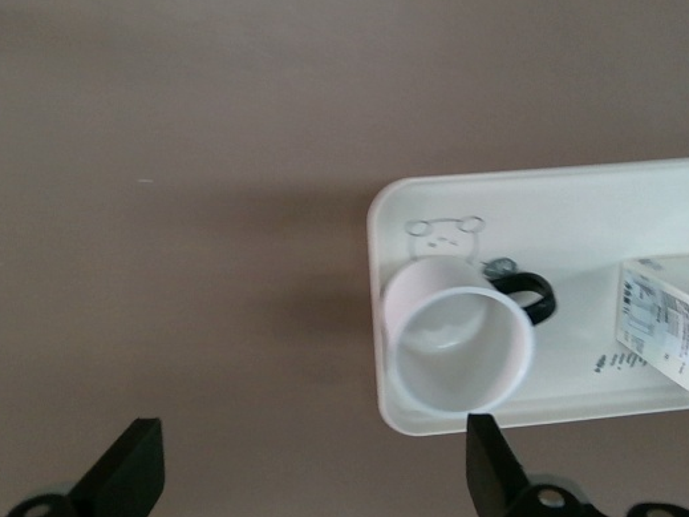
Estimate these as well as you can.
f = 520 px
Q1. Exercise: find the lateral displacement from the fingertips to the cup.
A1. right: 10.0 centimetres

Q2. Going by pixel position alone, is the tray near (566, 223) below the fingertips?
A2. no

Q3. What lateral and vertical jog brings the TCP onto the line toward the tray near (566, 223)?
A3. right: 18.0 centimetres, up: 4.8 centimetres

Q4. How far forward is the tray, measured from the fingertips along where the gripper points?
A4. approximately 24.7 centimetres

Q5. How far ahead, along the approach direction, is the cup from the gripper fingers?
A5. approximately 25.8 centimetres

